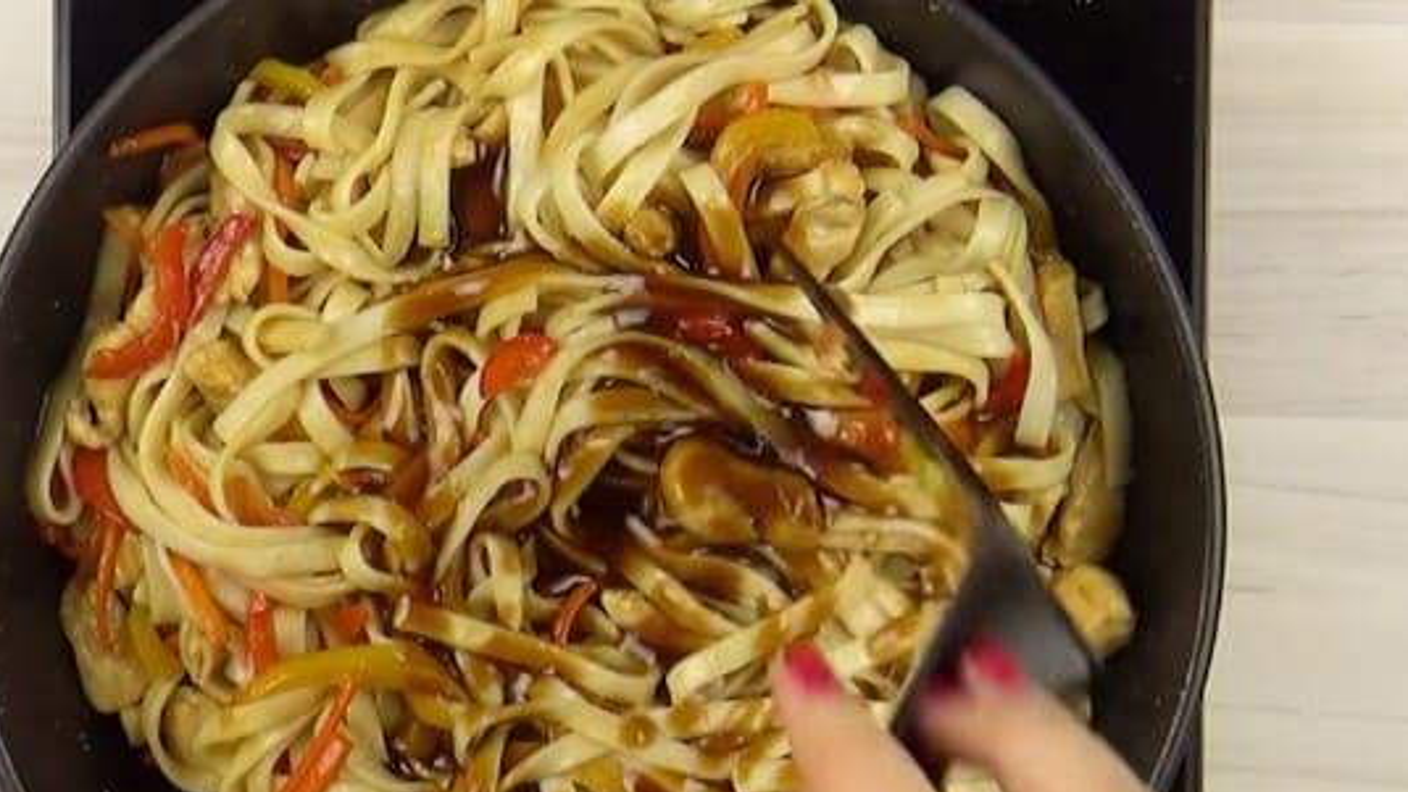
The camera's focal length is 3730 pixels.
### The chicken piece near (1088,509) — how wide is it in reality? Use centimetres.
1.3 cm.

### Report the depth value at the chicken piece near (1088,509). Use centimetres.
84.4 cm.

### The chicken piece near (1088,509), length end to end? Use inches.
1.3 in.

